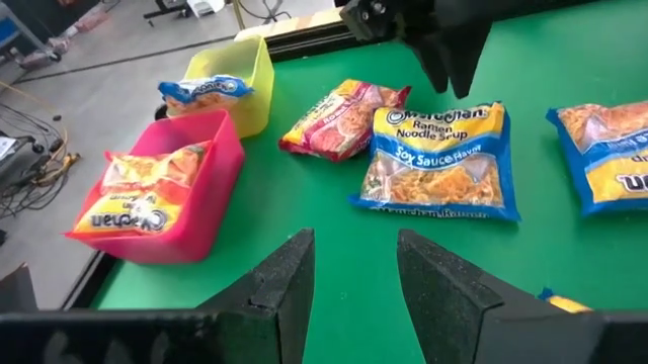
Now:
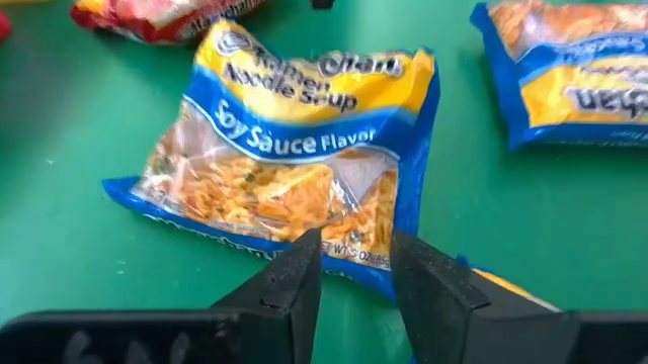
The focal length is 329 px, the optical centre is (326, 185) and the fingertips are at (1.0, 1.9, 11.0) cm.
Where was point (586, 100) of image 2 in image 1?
[634, 183]
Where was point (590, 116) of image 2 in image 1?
[639, 194]
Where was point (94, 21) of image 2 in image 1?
[294, 149]
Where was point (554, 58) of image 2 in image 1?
[608, 152]
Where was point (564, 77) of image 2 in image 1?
[616, 166]
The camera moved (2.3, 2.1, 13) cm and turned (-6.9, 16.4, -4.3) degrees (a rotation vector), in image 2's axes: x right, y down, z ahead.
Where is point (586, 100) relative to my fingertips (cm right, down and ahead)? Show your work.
Same point in image 1: (634, 183)
Lens distortion: small
With the camera's turn undone = (634, 183) rotated by (6.9, -16.4, 4.3) degrees = (493, 163)
Parallax in x = 493 − 586 = -93 px
Pixels from centre = 493 − 326 = 167 px
Depth = (focal length × move right − pixels from centre × move ahead) ÷ parallax = (329 × 2.3 − 167 × 13) ÷ (-93) = (756.7 − 2171) ÷ (-93) = -1414.3 ÷ (-93) = 15.2 cm
Right of the camera ≈ 12.2 cm
Down from the camera ≈ -4.0 cm
From the fingertips = (right, down, depth) − fingertips = (12.2, -4.0, 15.2) − (1.0, 1.9, 11.0) = (11.2, -5.9, 4.2) cm
Between the fingers? no
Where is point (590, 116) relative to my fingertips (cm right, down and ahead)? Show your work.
Same point in image 1: (639, 194)
Lens distortion: small
With the camera's turn undone = (639, 194) rotated by (6.9, -16.4, 4.3) degrees = (495, 172)
Parallax in x = 495 − 590 = -95 px
Pixels from centre = 495 − 326 = 169 px
Depth = (focal length × move right − pixels from centre × move ahead) ÷ parallax = (329 × 2.3 − 169 × 13) ÷ (-95) = (756.7 − 2197) ÷ (-95) = -1440.3 ÷ (-95) = 15.2 cm
Right of the camera ≈ 12.4 cm
Down from the camera ≈ -3.2 cm
From the fingertips = (right, down, depth) − fingertips = (12.4, -3.2, 15.2) − (1.0, 1.9, 11.0) = (11.4, -5.1, 4.2) cm
Between the fingers? no
